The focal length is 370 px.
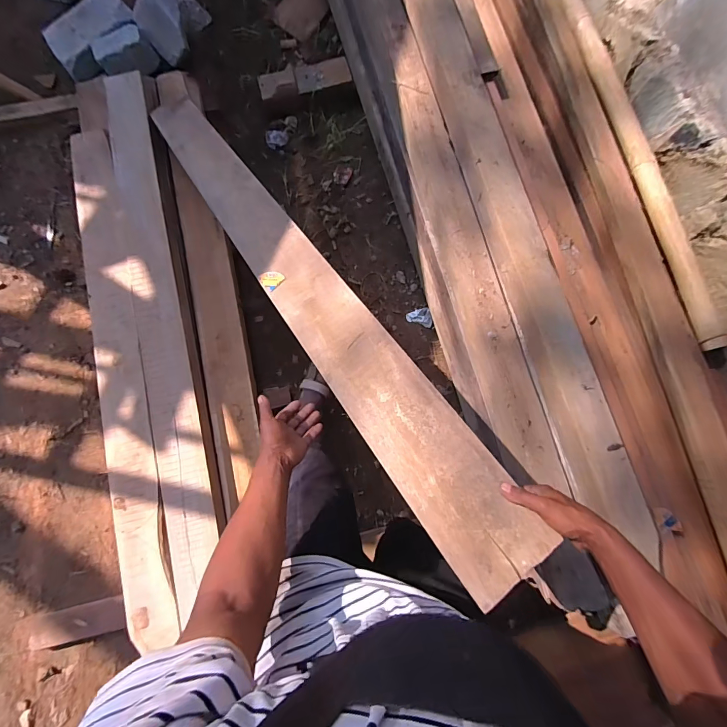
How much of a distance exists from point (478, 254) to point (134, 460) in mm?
1167

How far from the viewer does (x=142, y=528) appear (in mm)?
1079

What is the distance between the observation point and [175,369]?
3.771ft

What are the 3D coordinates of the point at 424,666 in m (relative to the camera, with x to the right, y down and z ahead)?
(0.041, 0.202, 0.248)

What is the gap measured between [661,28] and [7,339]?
87.11 inches

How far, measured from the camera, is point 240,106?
146.1cm

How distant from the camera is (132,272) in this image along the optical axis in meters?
1.204

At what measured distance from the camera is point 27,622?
1.166 m

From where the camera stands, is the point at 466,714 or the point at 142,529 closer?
the point at 466,714

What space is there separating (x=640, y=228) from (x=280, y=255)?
0.920 meters

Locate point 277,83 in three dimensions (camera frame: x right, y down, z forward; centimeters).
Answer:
(-33.2, -107.5, 143.1)

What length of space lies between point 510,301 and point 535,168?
461mm

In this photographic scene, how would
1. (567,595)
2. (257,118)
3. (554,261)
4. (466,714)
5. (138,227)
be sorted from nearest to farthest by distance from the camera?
(466,714), (567,595), (554,261), (138,227), (257,118)

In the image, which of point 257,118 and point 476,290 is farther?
point 257,118

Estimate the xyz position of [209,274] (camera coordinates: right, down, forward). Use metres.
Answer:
(-0.523, -0.304, 1.269)

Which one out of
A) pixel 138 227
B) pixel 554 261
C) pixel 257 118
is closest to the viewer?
pixel 554 261

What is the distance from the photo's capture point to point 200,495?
109.3 cm

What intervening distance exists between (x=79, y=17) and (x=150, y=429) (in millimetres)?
1564

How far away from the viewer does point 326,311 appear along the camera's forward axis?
30.27 inches

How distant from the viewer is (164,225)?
1225mm

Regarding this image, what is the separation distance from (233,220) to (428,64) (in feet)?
2.430

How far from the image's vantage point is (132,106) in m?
1.279
